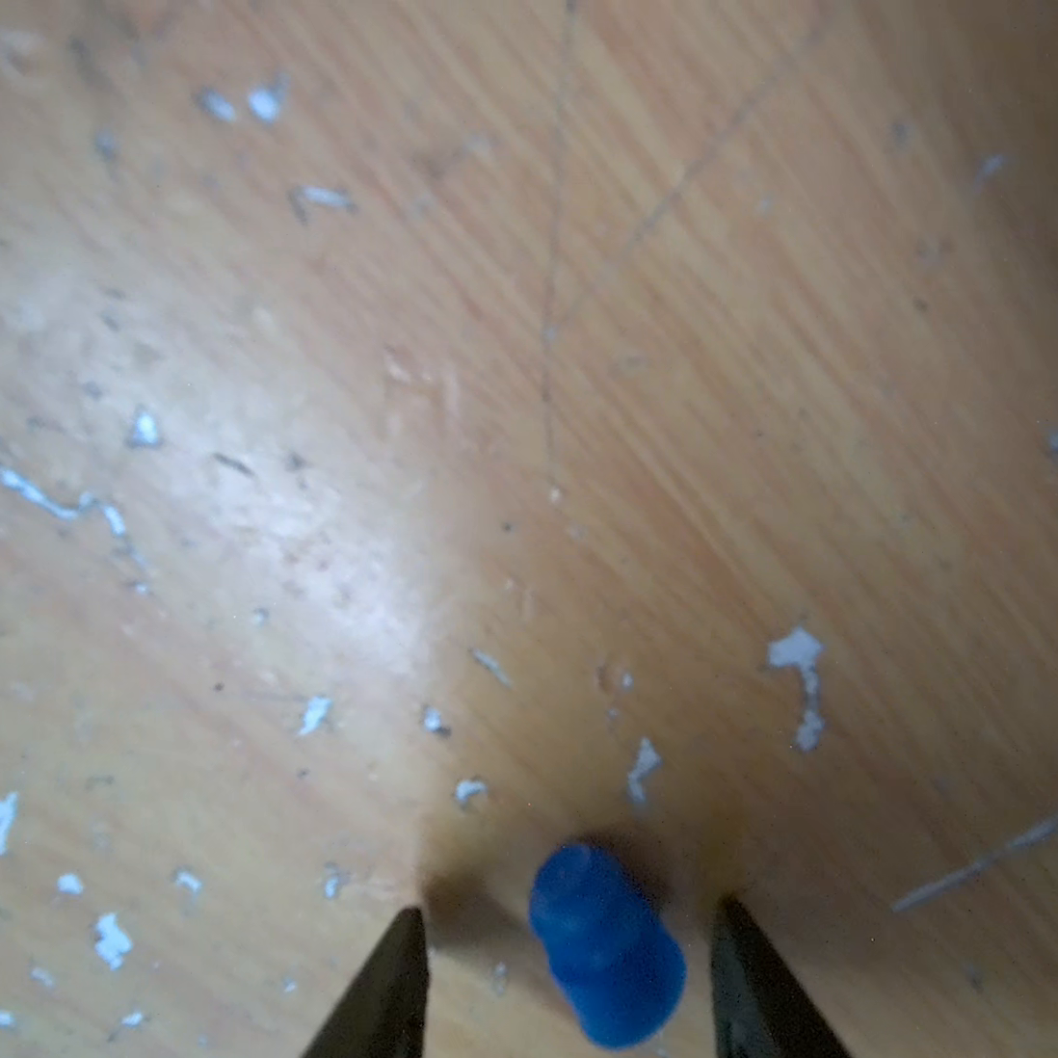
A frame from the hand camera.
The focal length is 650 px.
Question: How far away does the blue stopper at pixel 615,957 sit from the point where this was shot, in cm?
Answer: 8.5 cm

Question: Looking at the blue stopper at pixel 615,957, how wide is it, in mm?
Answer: 16 mm

